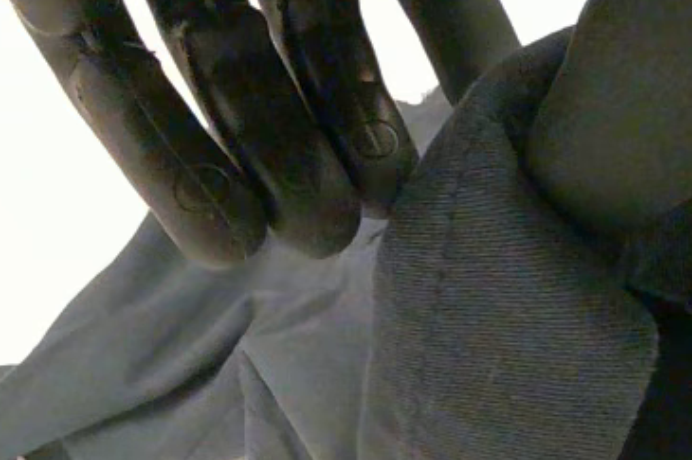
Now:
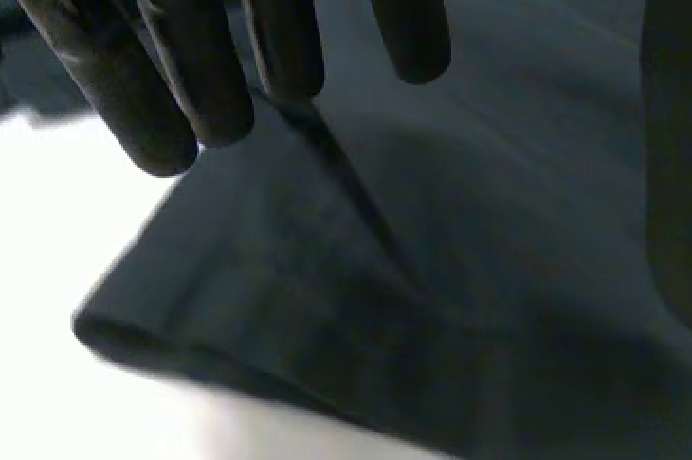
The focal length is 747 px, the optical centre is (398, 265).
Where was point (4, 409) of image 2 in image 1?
out of view
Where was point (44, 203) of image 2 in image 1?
out of view
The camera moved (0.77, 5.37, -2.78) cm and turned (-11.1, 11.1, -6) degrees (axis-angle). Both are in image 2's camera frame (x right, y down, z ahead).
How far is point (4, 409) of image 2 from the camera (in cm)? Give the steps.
Match in image 1: out of view, so can't triangulate
Estimated depth ≈ 27.0 cm
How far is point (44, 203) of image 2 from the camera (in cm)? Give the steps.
Match in image 1: out of view, so can't triangulate
Estimated depth ≈ 34.2 cm
